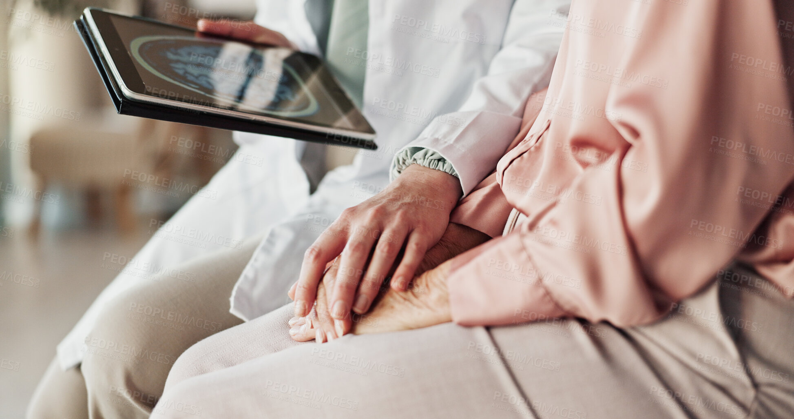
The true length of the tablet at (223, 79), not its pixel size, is 9.1 inches.
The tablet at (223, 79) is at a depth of 20.5 inches.
